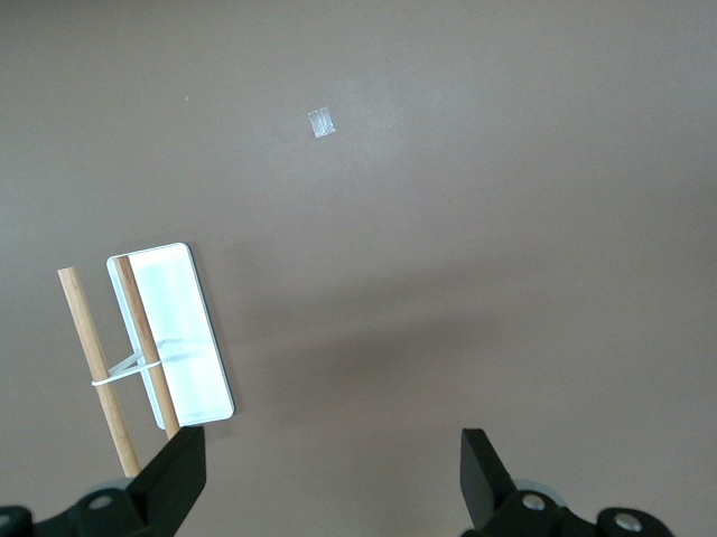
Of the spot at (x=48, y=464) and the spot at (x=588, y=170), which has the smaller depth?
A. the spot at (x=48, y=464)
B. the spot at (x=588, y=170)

B

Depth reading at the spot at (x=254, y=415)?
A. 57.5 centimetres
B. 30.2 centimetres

A

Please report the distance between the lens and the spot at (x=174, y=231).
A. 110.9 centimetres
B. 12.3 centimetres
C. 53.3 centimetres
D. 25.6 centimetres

C

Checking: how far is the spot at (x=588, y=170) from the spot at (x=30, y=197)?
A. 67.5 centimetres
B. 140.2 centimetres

A

